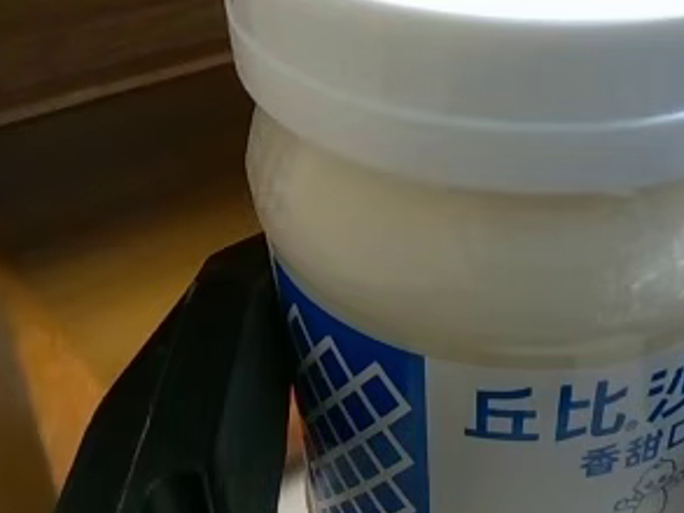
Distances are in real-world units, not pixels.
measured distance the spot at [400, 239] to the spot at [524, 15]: 2 centimetres
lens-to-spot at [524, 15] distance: 6 centimetres
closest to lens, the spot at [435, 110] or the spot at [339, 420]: the spot at [435, 110]
